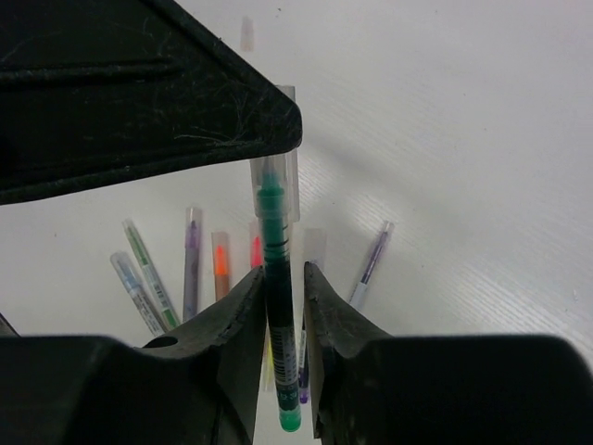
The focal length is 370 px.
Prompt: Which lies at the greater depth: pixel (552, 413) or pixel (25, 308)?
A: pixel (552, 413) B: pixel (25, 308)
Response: B

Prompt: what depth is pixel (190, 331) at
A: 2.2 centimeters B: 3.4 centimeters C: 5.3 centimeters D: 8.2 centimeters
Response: D

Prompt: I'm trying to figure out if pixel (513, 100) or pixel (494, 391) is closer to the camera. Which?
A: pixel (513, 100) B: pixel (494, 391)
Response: B

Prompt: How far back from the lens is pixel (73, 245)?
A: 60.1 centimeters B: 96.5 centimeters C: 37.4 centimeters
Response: C

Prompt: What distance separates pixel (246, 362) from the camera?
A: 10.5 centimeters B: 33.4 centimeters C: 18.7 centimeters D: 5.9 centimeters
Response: A

